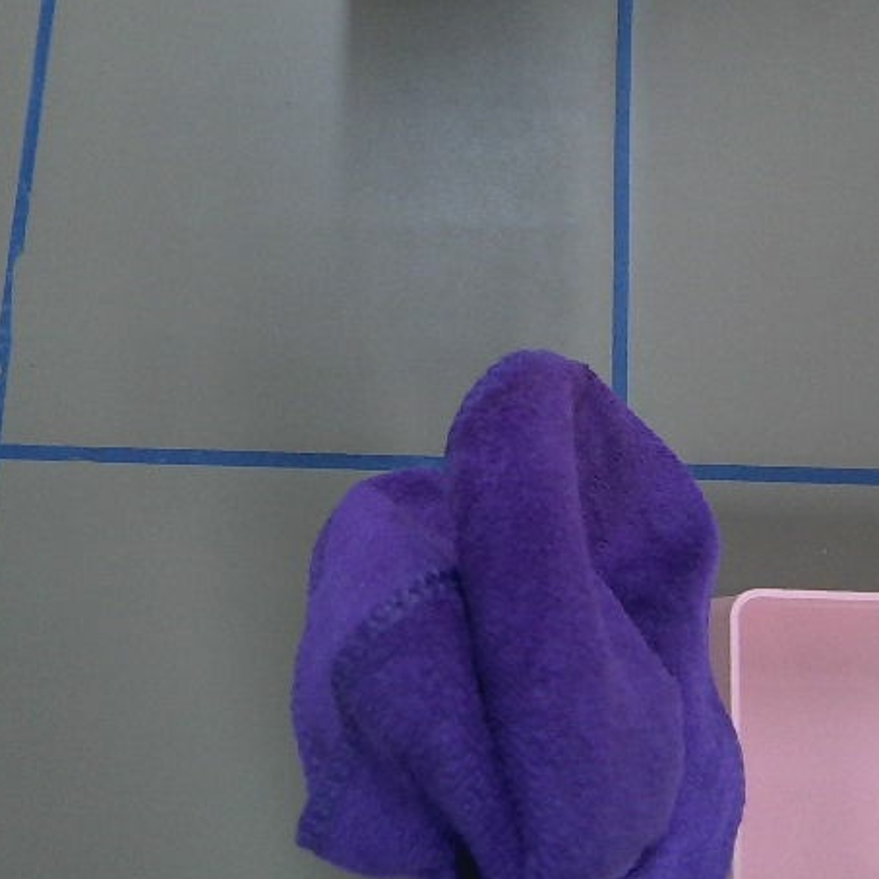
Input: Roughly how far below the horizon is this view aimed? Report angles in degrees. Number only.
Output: 83
